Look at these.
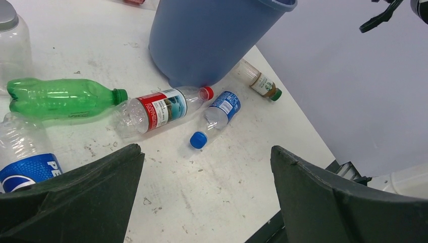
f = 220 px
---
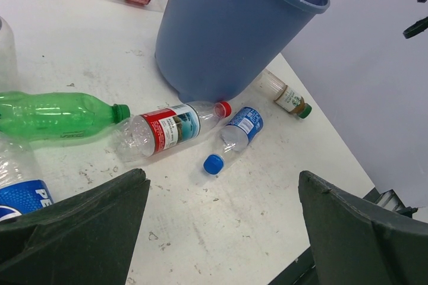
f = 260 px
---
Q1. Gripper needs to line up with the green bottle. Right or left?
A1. left

